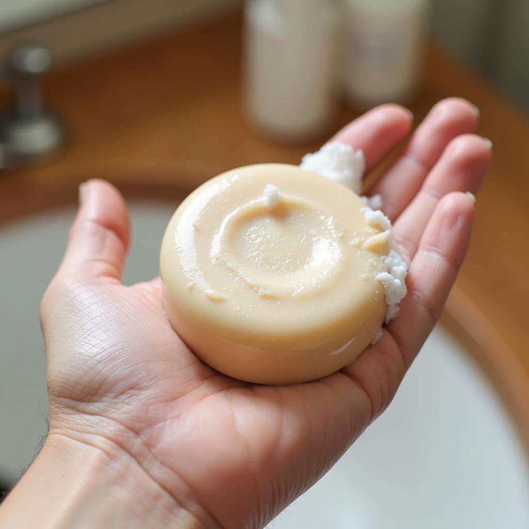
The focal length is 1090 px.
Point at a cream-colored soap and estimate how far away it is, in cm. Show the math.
Pixel: (273, 274)
Opposite edges: (170, 223), (379, 325)
Apparent span = sqrt((379 - 170)^2 + (325 - 223)^2) = 233 px
Actual span ≈ 8.8 cm
Depth = focal length * actual span / apparent span = 1090 * 8.8 / 233 = 41.2 cm
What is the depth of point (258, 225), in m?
0.425
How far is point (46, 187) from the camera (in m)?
0.580
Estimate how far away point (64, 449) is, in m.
0.403
